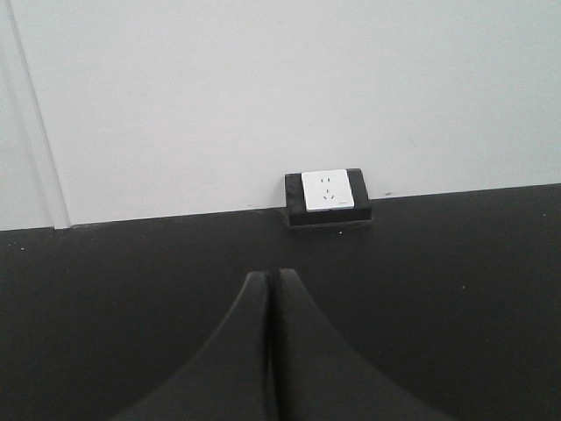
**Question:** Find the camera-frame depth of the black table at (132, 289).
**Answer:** 610 millimeters

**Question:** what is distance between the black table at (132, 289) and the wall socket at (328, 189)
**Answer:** 375 millimeters

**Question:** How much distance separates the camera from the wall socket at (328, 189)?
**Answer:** 786 millimeters

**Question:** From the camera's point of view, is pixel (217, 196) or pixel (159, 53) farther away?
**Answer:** Pixel (217, 196)

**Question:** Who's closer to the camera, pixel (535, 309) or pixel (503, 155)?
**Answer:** Pixel (535, 309)

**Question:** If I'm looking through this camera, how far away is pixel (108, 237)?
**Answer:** 770 millimeters

